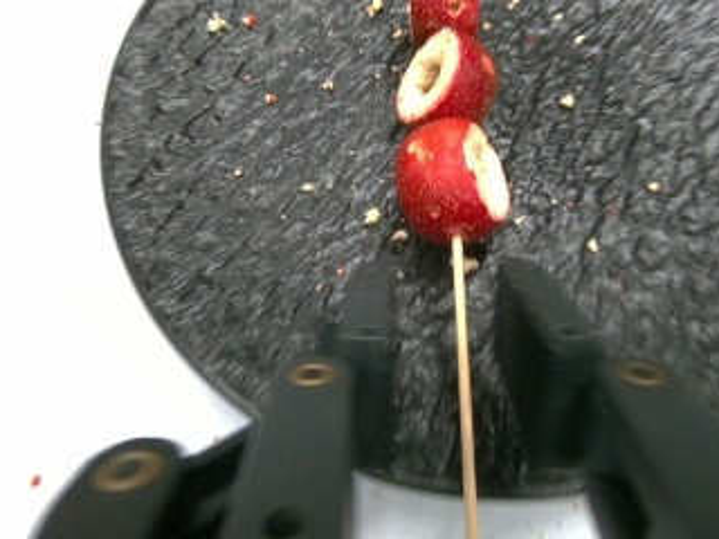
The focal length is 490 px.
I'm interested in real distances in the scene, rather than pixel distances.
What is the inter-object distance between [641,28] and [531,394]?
0.142 m

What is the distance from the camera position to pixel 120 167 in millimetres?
130

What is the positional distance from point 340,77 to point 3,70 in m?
0.114

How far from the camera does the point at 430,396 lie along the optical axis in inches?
4.43

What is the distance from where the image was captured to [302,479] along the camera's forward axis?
0.053m

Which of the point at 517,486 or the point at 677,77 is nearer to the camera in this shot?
the point at 517,486

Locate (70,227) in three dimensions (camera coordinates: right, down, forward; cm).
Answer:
(-8.5, -1.2, 15.0)

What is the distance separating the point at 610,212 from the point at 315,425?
0.112 metres

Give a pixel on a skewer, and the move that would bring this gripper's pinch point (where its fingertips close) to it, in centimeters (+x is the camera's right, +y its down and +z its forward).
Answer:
(463,369), offset (0.6, 1.5, -0.2)

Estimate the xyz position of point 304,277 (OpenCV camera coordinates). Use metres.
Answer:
(-0.014, 0.002, 0.126)

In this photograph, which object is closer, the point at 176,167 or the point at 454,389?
the point at 454,389

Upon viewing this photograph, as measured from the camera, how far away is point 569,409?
0.071m

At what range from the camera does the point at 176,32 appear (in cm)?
14.8

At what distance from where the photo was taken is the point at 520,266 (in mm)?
94

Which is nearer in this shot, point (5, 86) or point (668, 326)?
point (668, 326)

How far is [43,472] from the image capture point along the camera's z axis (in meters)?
0.127

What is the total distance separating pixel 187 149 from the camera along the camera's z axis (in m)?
0.137

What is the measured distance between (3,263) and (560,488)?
6.24 inches
